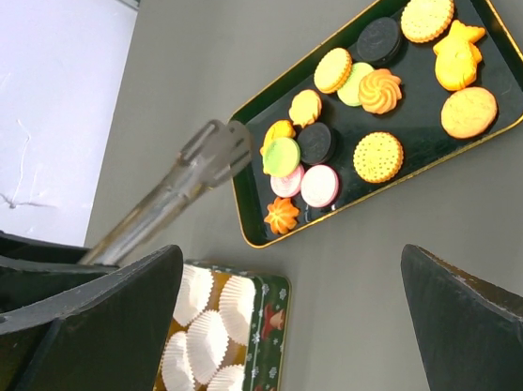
From the camera's view, to reach the black tray located at [505, 73], which way must the dark round cookie located at [378, 42] travel horizontally? right
The black tray located at [505, 73] is where the orange cookie located at [380, 94] has to end up. Which way does it move, left or right? right
